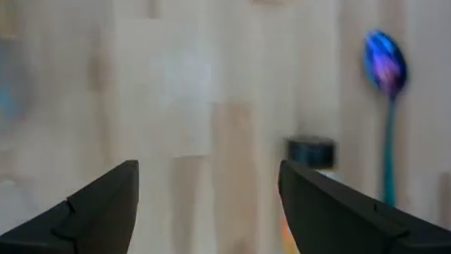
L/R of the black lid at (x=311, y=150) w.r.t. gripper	right
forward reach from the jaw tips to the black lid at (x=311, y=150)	152 mm
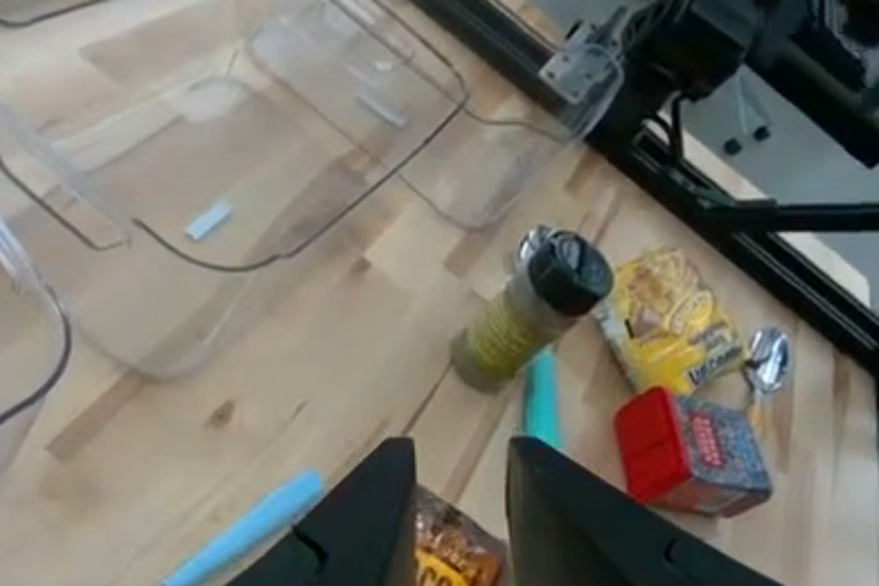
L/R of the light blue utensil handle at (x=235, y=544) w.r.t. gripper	left
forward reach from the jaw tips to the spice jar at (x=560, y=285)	274 mm
